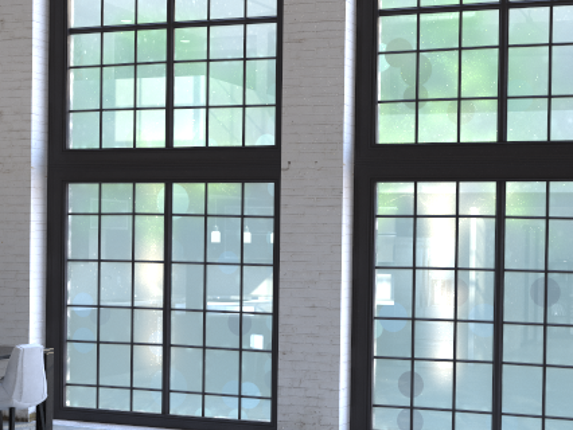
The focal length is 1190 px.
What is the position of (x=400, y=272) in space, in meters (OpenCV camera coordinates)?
(0.94, 0.48, 9.87)

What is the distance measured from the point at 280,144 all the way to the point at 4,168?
8.73ft

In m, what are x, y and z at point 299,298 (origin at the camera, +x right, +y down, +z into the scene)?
(0.11, 0.70, 9.87)

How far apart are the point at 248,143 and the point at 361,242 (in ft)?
4.51

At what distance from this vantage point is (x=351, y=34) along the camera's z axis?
9.91 meters

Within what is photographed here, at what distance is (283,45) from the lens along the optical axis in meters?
9.99

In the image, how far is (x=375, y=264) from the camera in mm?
9955

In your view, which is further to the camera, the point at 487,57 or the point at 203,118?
the point at 203,118

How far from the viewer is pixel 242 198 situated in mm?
10430

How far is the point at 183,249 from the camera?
10.7 metres

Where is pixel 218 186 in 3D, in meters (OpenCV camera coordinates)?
(-0.60, -0.25, 10.54)

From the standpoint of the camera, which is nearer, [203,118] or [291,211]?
[291,211]

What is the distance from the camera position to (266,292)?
1034 centimetres

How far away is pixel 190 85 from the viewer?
10677 millimetres

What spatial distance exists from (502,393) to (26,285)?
441 cm

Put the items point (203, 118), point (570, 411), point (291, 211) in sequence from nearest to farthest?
point (570, 411) < point (291, 211) < point (203, 118)

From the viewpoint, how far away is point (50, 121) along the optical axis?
11160 millimetres

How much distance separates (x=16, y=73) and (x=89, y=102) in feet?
2.30

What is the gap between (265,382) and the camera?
33.9ft

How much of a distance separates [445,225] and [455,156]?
56 centimetres

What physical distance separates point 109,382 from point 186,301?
1092 millimetres

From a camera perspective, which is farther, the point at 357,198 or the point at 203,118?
the point at 203,118

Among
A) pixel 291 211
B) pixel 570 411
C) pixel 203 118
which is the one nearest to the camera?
pixel 570 411
